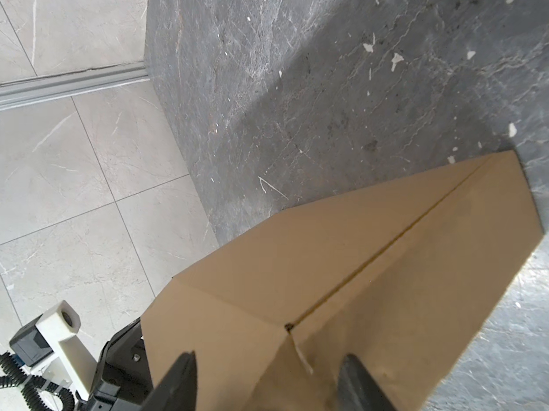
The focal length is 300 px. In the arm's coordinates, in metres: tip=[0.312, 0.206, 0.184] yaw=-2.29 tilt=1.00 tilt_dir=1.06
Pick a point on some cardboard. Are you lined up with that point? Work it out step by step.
Cardboard: at (376, 273)
Spot straight below the gripper: (266, 368)
Offset right in the picture: about 0.000 m
Offset up in the picture: about 0.011 m
Picture right, in the arm's axes = (cos(yaw), sin(yaw)) = (cos(-2.29), sin(-2.29)) = (-0.659, -0.752)
Picture up, in the arm's axes = (-sin(yaw), cos(yaw)) = (0.752, -0.659)
Move = offset right * picture right + offset up * picture up = 0.000 * (-0.659, -0.752) + 0.011 * (0.752, -0.659) = (0.008, -0.007) m
Goal = tip + move = (0.312, 0.206) + (0.008, -0.007) = (0.320, 0.199) m
Distance to move = sqrt(0.008^2 + (-0.007)^2) = 0.011 m
Lined up (within 0.02 m)? 0.011 < 0.02, so yes
